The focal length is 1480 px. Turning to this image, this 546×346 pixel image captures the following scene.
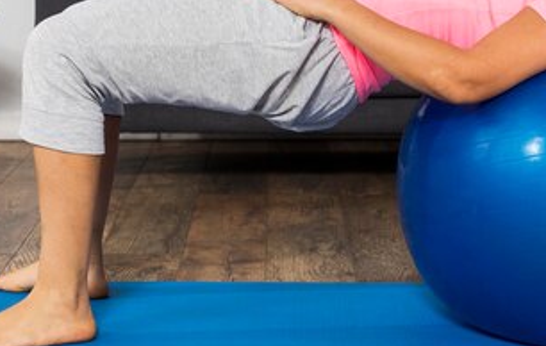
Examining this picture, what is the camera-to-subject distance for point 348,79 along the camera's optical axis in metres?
2.37

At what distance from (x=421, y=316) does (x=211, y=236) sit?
851mm

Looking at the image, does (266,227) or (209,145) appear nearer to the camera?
(266,227)

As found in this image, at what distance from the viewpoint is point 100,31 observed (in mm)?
2306

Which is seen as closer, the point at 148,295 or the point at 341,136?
the point at 148,295

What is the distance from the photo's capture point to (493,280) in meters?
2.25

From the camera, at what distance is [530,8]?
2.23 meters

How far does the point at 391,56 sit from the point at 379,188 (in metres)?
1.70

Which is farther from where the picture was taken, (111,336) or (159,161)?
(159,161)

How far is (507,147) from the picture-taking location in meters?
2.18

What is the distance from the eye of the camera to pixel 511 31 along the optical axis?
2.20 metres

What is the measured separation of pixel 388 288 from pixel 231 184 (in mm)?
1261

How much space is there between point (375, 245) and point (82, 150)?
1.03 metres

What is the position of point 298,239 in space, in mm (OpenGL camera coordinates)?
(57, -146, -3249)

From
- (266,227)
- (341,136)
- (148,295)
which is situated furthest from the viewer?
(341,136)

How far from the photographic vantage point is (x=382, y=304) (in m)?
2.64

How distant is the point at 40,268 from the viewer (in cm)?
237

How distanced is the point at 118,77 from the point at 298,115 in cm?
30

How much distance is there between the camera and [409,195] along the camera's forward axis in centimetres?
238

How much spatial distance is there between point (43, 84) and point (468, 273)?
2.37 ft

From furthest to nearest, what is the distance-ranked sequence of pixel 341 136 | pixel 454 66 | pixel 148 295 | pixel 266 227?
pixel 341 136, pixel 266 227, pixel 148 295, pixel 454 66

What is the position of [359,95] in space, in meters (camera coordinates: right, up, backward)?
(0.14, 0.13, -2.41)

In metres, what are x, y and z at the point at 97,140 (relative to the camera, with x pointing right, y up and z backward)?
(-0.28, 0.05, -2.34)
